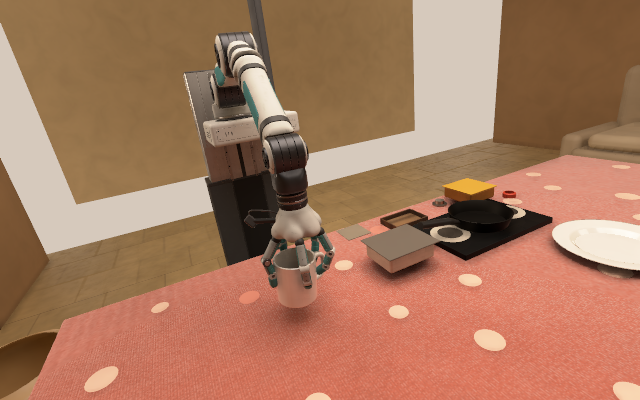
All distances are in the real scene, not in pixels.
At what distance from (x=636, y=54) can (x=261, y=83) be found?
465.1cm

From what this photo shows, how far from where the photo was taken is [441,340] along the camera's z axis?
595 mm

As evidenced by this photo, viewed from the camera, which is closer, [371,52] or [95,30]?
[95,30]

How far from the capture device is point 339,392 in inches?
20.51

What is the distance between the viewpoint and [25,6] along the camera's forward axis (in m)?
3.929

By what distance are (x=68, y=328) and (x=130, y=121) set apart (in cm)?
476.9

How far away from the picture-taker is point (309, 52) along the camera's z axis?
559.2cm

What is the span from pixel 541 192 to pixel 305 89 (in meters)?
5.089

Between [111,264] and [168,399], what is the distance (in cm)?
270.4

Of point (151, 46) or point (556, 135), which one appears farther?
point (151, 46)

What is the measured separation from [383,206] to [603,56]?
10.361 ft

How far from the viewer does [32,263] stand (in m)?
2.673

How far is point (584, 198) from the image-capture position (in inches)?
42.65

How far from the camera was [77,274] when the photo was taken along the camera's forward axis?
8.718 ft

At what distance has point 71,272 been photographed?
8.871ft

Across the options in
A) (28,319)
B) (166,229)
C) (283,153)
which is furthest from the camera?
(166,229)

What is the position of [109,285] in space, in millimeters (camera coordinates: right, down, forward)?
(-1612, 655, 2429)

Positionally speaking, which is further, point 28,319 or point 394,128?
point 394,128

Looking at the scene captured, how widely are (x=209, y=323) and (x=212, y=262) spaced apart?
6.455 ft

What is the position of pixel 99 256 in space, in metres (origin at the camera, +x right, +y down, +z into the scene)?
(-2.040, 0.523, 2.934)

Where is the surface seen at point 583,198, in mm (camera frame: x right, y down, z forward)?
(901, -5, 1084)

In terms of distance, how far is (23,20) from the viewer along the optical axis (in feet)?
12.971

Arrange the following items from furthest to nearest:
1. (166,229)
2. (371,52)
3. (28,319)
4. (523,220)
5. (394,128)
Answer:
(394,128)
(371,52)
(166,229)
(28,319)
(523,220)
